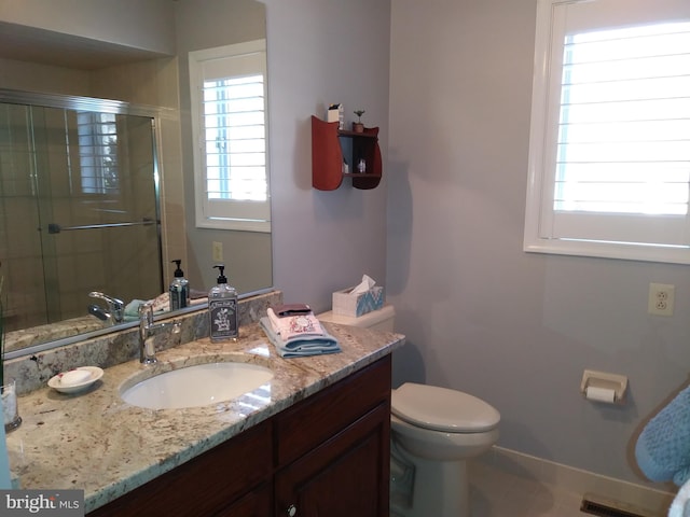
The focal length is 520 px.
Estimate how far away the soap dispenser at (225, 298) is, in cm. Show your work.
Endpoints: (222, 264), (223, 339)
Physical size ≈ 24.1 cm
Apparent size = √((223 − 222)² + (339 − 264)²) = 75 px
Depth = focal length × physical size ÷ apparent size = 520 × 24.1 ÷ 75 = 167.1 cm
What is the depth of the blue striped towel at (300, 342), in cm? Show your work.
Endpoints: (265, 334), (341, 350)
Physical size ≈ 23.0 cm
Apparent size = √((341 − 265)² + (350 − 334)²) = 78 px
Depth = focal length × physical size ÷ apparent size = 520 × 23.0 ÷ 78 = 153.3 cm
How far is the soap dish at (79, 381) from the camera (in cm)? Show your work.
Endpoints: (49, 386), (103, 370)
Physical size ≈ 13.4 cm
Apparent size = √((103 − 49)² + (386 − 370)²) = 56 px
Depth = focal length × physical size ÷ apparent size = 520 × 13.4 ÷ 56 = 124.4 cm
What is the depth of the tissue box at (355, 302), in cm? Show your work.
Endpoints: (332, 304), (384, 299)
Physical size ≈ 22.4 cm
Apparent size = √((384 − 332)² + (304 − 299)²) = 52 px
Depth = focal length × physical size ÷ apparent size = 520 × 22.4 ÷ 52 = 224.0 cm
